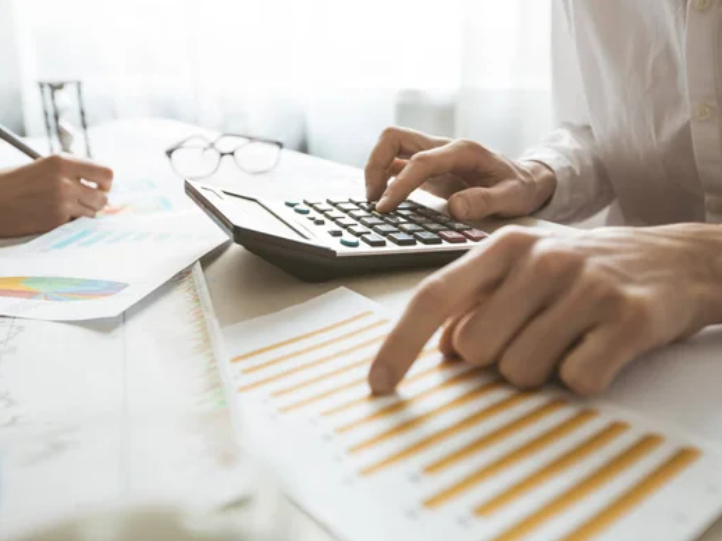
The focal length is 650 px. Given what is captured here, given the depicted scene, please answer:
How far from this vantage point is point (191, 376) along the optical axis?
0.33m

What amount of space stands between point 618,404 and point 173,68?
151 cm

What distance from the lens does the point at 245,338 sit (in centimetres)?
37

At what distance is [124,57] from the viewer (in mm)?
1542

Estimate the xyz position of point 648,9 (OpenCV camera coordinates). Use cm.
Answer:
(32, -29, 70)

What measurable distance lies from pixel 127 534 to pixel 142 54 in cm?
153

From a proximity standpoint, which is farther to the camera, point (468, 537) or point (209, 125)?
point (209, 125)

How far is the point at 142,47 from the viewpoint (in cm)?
155

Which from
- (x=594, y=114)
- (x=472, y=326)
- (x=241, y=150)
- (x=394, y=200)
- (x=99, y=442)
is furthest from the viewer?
(x=241, y=150)

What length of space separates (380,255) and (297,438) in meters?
0.21

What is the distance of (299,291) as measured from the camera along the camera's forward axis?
44 centimetres

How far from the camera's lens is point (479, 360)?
314 millimetres

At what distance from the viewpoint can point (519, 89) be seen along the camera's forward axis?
1.25 m

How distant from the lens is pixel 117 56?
154cm

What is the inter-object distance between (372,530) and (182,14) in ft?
5.04

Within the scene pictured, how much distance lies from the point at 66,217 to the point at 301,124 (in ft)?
3.54

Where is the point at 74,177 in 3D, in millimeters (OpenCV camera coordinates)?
(-296, -96, 676)

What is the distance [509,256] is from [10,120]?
155 centimetres

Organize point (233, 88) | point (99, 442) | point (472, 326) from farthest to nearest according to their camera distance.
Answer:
1. point (233, 88)
2. point (472, 326)
3. point (99, 442)

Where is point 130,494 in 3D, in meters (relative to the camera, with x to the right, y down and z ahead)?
(-0.08, 0.08, 0.23)

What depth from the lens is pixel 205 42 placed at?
60.3 inches

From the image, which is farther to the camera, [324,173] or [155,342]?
[324,173]

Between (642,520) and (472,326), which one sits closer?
(642,520)
